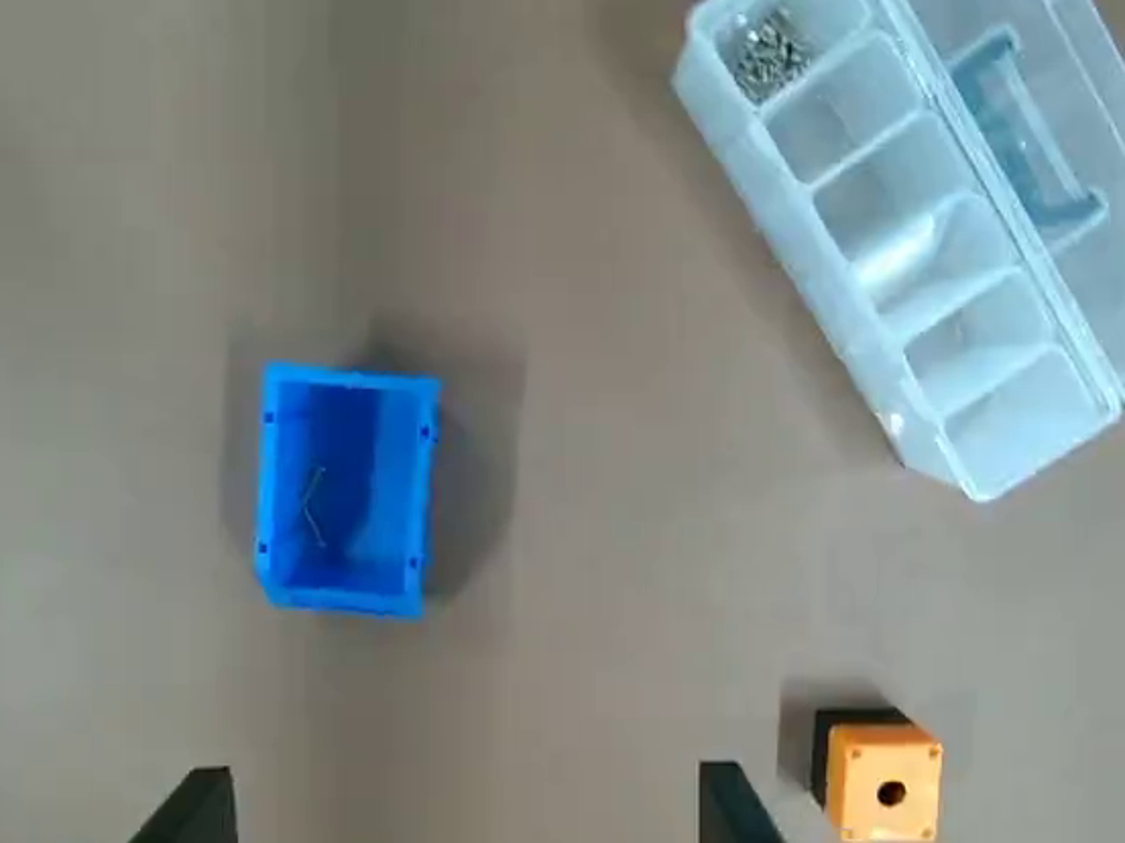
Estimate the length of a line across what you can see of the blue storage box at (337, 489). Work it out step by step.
Real span ≈ 11.2 cm
Edges: (259, 483), (428, 496)
Span in pixels = √((428 − 259)² + (496 − 483)²) = 169 px
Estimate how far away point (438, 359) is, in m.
0.59
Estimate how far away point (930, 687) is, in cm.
62.5
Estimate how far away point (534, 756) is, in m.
0.64
